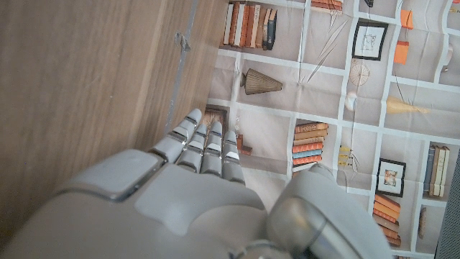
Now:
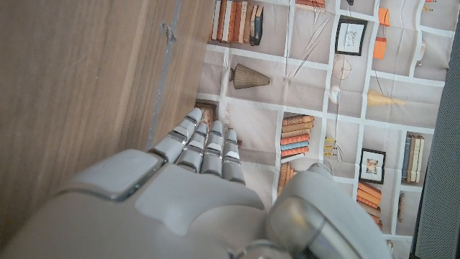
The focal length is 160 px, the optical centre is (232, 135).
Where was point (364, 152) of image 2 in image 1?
[382, 163]
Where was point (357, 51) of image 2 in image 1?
[376, 55]
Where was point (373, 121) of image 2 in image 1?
[392, 130]
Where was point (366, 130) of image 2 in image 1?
[385, 139]
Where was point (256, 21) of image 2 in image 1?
[270, 25]
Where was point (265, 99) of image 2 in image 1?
[277, 105]
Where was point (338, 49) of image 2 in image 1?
[356, 53]
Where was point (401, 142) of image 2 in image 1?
[423, 153]
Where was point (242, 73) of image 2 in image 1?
[253, 78]
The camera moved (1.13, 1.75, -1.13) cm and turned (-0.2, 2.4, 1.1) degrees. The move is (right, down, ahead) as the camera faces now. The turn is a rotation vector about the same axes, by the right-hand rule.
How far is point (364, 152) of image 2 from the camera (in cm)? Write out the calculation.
Match in image 1: (382, 163)
Lens distortion: small
Corrected for the turn = (382, 163) rotated by (0.2, -2.4, -1.1) degrees = (370, 159)
Parallax in y = 159 - 152 = 7 px, too small to triangulate
Depth by eye ≈ 56.2 cm
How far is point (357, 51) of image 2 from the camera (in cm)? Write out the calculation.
Match in image 1: (376, 55)
Lens distortion: small, but non-square pixels can throw off triangulation
Depth by eye ≈ 54.7 cm
